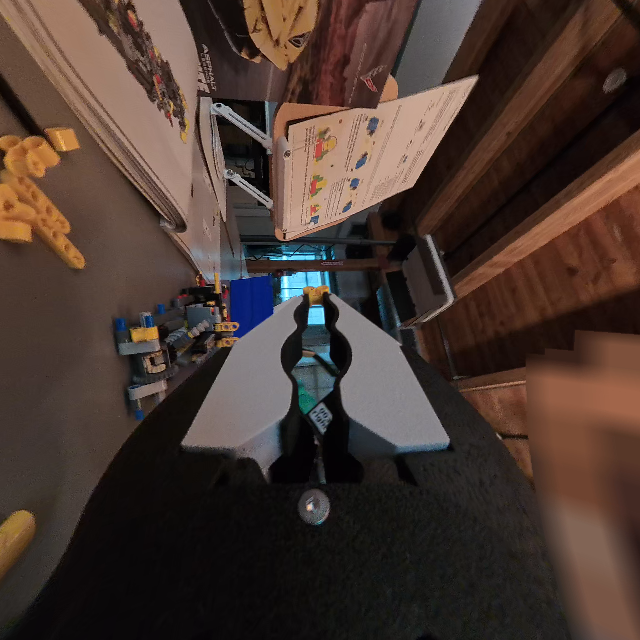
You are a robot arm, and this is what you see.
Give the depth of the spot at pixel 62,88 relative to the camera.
13.6 centimeters

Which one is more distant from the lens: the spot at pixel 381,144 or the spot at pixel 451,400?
the spot at pixel 381,144

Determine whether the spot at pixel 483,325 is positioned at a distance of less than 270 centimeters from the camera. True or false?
false

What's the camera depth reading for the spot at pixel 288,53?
31.0 centimeters

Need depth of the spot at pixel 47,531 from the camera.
11.8 centimeters

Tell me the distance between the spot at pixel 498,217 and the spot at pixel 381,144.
337.7 centimeters

